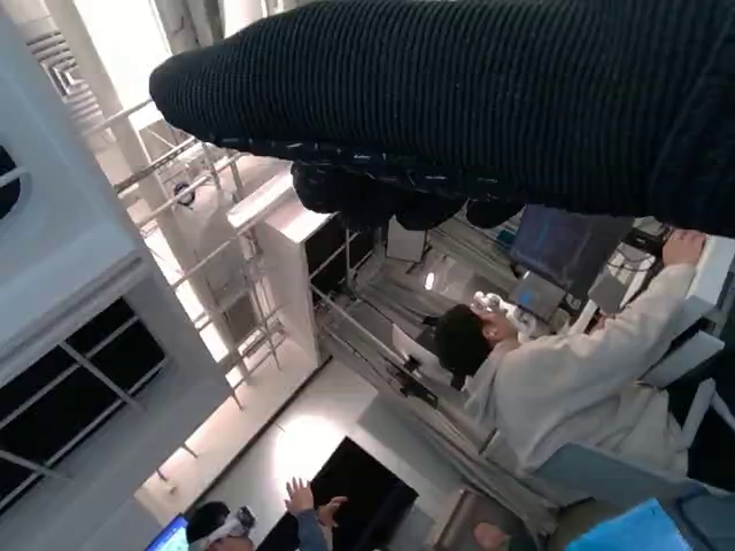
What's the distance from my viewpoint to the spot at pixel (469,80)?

Approx. 2.5 inches.

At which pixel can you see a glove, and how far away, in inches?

(482,105), 2.5 inches

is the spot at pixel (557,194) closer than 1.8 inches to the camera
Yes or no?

No.

